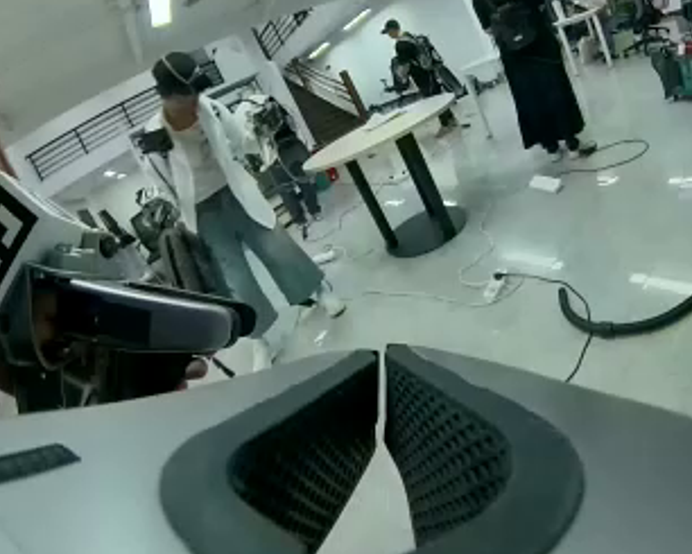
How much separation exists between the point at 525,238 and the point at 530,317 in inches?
21.44

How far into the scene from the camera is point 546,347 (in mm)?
1112

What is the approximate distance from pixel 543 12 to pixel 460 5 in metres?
3.456

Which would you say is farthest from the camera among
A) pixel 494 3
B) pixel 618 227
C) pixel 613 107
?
pixel 613 107

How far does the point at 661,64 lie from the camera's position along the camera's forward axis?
1.577m

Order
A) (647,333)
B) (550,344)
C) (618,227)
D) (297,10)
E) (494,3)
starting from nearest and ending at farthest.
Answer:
(647,333) < (550,344) < (618,227) < (494,3) < (297,10)

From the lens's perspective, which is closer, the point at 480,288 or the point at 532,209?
the point at 480,288

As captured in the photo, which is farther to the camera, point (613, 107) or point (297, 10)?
point (297, 10)

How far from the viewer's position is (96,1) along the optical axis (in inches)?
80.96

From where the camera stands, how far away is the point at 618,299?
1048 millimetres

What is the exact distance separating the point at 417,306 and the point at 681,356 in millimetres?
1118

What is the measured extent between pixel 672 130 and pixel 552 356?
1.833 metres

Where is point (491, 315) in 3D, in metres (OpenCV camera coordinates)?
(0.595, 0.178, 1.375)

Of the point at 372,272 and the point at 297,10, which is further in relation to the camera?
the point at 297,10

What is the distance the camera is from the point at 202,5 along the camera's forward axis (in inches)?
125.55

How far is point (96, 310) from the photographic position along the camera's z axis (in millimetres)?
173

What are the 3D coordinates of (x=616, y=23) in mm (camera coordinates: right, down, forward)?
(3412, -2984, 2710)

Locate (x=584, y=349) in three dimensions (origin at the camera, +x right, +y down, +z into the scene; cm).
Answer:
(77.2, 27.9, 100.9)

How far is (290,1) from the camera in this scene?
3946 mm

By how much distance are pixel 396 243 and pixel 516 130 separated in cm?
187.5

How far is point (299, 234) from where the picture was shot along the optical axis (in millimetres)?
3471

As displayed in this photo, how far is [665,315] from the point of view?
2.829 feet

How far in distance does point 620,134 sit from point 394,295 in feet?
6.367
